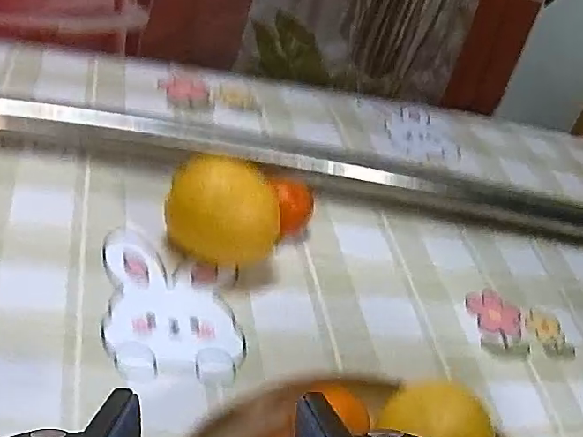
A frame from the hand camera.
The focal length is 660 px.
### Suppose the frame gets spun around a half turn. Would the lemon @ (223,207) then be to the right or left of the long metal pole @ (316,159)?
right

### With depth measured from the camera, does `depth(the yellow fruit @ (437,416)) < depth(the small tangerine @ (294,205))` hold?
yes

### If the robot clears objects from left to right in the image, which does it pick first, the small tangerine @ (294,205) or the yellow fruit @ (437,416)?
the small tangerine

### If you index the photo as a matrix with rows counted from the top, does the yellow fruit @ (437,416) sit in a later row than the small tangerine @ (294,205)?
yes

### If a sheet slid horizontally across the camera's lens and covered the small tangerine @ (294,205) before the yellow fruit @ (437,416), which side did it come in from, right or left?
left

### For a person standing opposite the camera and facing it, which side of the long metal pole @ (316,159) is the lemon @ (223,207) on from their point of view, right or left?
right

